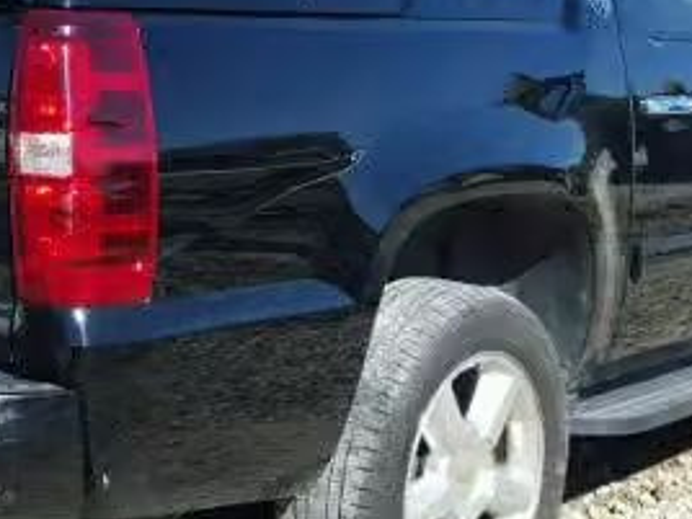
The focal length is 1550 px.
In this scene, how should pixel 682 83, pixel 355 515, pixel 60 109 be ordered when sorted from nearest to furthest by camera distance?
pixel 60 109
pixel 355 515
pixel 682 83

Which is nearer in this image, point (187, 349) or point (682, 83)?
point (187, 349)

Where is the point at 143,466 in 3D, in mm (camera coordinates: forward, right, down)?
(2852, -371, 376)

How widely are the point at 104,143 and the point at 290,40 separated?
50 cm

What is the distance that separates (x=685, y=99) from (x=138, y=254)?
1.88 meters

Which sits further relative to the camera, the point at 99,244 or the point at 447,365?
the point at 447,365

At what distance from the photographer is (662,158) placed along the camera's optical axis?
3.99 meters

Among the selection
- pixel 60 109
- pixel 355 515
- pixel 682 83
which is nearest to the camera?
pixel 60 109

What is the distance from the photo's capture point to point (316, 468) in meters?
3.17

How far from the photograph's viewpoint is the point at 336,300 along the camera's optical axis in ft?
10.1

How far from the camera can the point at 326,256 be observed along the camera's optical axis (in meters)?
3.05

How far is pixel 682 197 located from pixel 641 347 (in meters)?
0.42

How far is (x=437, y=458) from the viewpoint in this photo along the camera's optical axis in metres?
3.46

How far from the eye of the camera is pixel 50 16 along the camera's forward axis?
265 centimetres

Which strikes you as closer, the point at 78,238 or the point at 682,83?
the point at 78,238

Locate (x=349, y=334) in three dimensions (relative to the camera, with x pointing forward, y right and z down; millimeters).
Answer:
(3118, 7, 148)

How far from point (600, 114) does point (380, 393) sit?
99 centimetres

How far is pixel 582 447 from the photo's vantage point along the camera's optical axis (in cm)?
516

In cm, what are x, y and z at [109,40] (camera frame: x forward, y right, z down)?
(268, -41, -38)

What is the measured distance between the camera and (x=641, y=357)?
167 inches

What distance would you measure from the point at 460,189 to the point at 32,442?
44.3 inches

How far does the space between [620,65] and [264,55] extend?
1.27 m

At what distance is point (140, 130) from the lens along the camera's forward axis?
2.70 meters
